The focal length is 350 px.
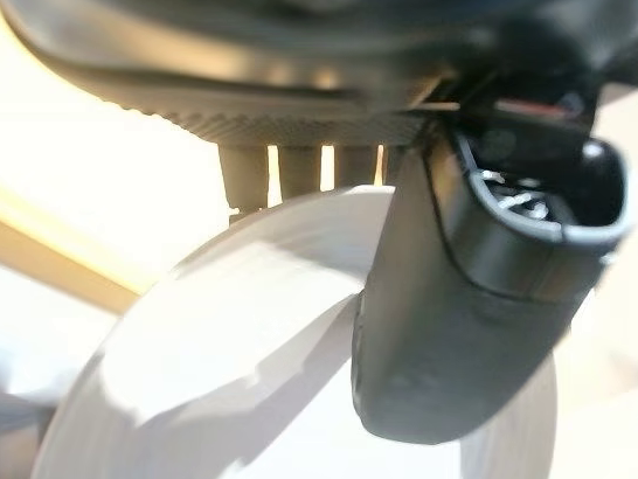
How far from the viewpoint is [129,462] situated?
0.363 ft

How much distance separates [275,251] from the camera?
117mm

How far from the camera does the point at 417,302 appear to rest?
0.197 ft

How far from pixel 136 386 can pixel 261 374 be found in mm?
42

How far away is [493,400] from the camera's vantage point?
70 millimetres

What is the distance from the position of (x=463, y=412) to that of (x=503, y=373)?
0.020 meters

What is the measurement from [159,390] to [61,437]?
0.99 inches

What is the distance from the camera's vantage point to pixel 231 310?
12.1 centimetres

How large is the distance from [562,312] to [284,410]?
0.364 feet

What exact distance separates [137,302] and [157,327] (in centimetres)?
1.2

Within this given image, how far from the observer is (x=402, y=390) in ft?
0.239

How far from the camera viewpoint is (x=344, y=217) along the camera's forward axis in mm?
117

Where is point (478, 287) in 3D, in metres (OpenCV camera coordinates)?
(0.023, 0.007, 0.050)

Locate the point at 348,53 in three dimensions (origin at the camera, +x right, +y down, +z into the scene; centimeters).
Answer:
(0.4, -2.6, 4.9)

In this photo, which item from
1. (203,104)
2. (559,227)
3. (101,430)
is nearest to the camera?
(559,227)

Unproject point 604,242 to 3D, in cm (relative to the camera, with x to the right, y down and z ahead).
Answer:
(3.8, 0.0, 4.5)

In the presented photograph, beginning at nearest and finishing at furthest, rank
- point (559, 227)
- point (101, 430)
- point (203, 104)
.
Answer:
point (559, 227) < point (203, 104) < point (101, 430)

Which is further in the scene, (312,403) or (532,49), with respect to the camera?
(312,403)

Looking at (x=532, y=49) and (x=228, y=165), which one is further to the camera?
(x=228, y=165)

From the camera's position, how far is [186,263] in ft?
0.336

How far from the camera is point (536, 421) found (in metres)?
0.149

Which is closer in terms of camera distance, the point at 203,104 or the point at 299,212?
the point at 203,104
